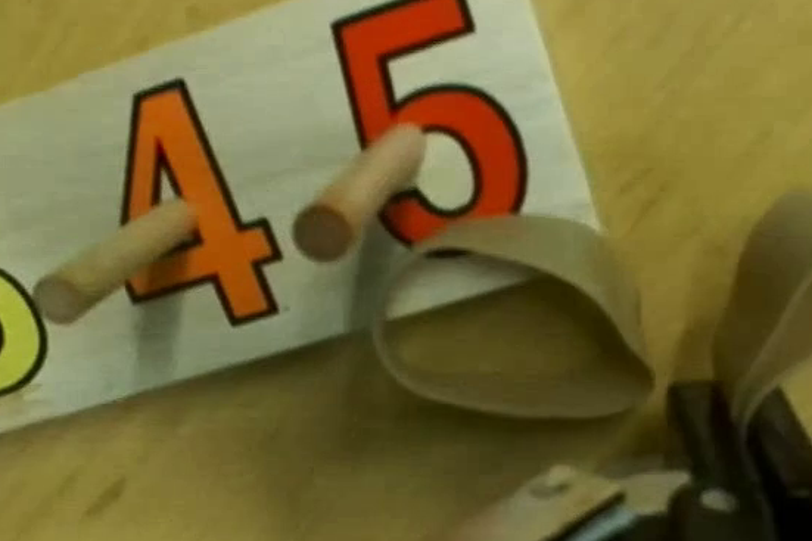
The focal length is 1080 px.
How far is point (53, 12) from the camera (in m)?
0.18
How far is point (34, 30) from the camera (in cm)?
18.3
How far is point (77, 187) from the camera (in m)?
0.18
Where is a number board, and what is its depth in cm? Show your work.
Position in the image: (268, 162)
Edge pixels: (12, 103), (113, 401)
Apparent size = sqrt((113 - 12)^2 + (401 - 103)^2) = 315 px
True size: about 5.3 cm
Depth = focal length * true size / apparent size = 1080 * 5.3 / 315 = 18.2 cm
